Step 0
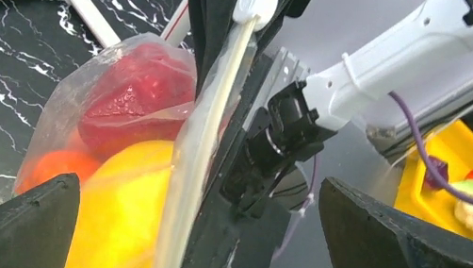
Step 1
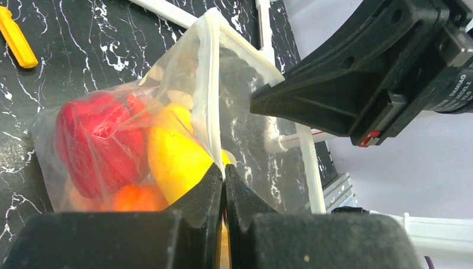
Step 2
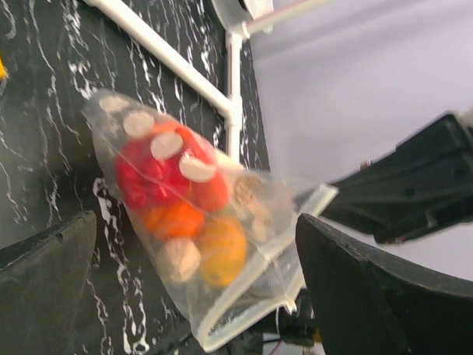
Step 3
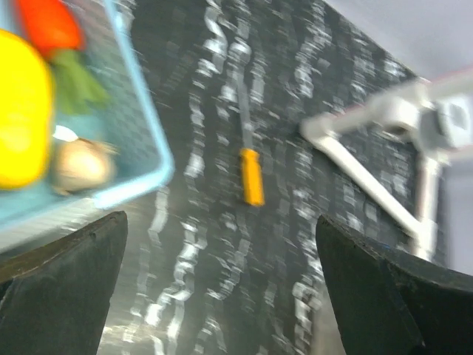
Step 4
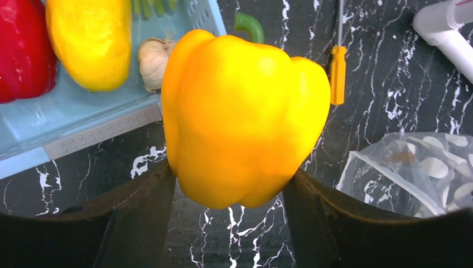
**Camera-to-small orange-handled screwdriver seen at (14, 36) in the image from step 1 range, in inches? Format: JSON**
{"result_in": 10.6}

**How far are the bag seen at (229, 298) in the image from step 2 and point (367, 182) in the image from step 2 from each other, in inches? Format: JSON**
{"result_in": 5.4}

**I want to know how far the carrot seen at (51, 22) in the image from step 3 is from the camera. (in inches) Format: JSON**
{"result_in": 9.9}

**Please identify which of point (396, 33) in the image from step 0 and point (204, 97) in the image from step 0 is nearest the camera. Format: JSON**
{"result": "point (204, 97) in the image from step 0"}

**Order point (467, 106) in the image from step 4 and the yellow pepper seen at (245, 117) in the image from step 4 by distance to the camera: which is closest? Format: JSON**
{"result": "yellow pepper seen at (245, 117) in the image from step 4"}

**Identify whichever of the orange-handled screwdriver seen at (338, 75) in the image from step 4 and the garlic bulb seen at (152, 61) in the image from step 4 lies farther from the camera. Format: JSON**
{"result": "orange-handled screwdriver"}

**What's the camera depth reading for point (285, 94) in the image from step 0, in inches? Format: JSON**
{"result_in": 21.2}

